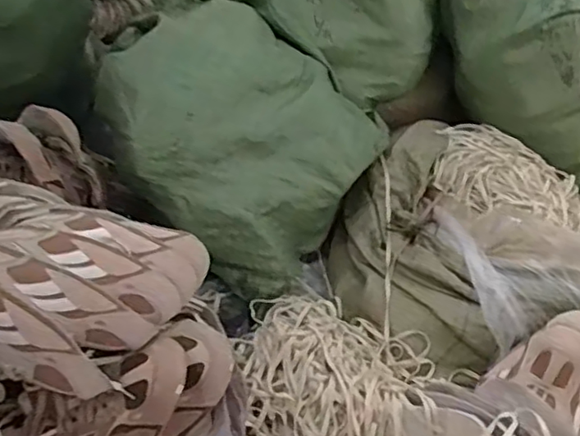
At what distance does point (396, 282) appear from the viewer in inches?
43.10

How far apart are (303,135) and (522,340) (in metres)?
0.507

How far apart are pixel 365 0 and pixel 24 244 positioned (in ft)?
2.761

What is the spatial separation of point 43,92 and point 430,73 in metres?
0.805

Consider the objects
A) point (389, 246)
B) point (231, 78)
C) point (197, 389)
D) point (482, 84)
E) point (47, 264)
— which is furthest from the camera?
point (482, 84)

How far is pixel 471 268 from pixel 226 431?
53.1 cm

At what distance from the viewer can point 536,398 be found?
0.850 m

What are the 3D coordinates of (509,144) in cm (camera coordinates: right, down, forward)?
(49.6, -16.4, 133.7)

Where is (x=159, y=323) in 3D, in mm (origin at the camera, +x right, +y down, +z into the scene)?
(-156, 130, 767)

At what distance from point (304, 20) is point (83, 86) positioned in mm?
451

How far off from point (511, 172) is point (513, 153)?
12.4cm

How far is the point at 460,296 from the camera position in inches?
41.36

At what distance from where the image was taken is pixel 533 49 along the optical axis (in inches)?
47.80

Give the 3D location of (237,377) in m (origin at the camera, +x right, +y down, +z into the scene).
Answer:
(-0.070, 0.222, 0.861)

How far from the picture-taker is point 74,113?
1206mm

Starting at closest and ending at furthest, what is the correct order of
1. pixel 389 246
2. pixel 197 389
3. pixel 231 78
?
pixel 197 389, pixel 231 78, pixel 389 246

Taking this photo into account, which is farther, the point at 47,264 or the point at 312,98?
the point at 312,98

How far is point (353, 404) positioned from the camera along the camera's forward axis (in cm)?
88.1

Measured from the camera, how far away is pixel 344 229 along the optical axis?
1.239 metres

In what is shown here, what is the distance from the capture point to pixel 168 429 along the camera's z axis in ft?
2.374

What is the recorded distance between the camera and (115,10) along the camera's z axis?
2.073 m

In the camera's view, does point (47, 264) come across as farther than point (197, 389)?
No
